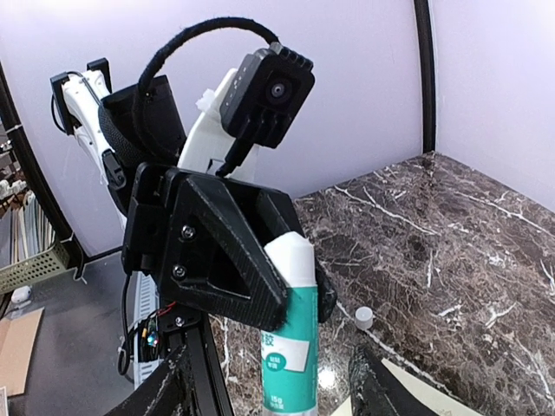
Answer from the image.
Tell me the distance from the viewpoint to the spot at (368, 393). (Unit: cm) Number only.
7.4
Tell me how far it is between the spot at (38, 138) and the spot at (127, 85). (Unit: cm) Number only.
22.6
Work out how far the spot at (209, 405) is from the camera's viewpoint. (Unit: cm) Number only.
6.7
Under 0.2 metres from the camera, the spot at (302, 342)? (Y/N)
Y.
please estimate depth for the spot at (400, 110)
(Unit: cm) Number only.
74.1
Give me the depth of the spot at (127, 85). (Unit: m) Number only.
0.508
